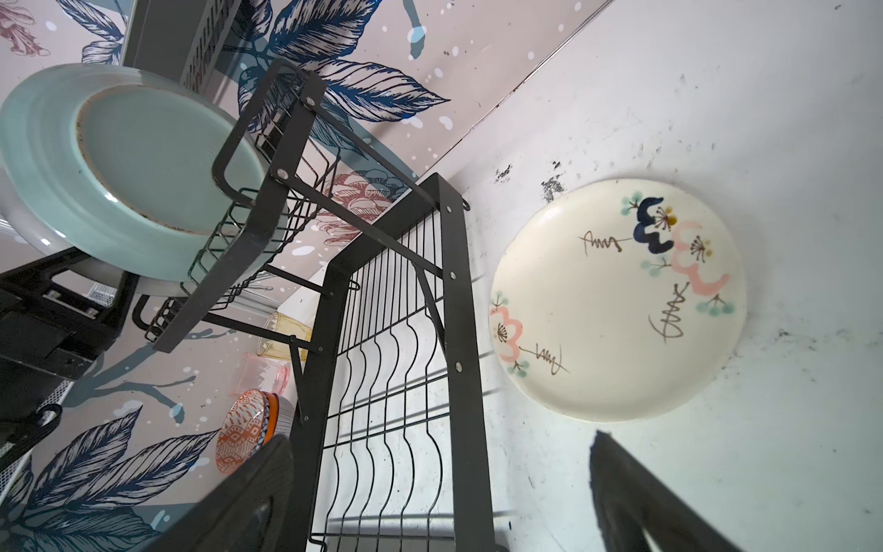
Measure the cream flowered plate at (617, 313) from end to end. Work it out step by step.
Real size ~ 19.0 cm
Opposite edges: (597, 182), (635, 418)
Apparent size = sqrt((635 - 597)**2 + (418 - 182)**2) = 239 px
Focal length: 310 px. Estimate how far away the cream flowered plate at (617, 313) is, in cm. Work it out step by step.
Distance from the camera = focal length * real size / apparent size = 310 * 19.0 / 239 = 24.6 cm
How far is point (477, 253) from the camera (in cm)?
40.3
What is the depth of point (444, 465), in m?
0.309
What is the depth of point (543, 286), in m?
0.308
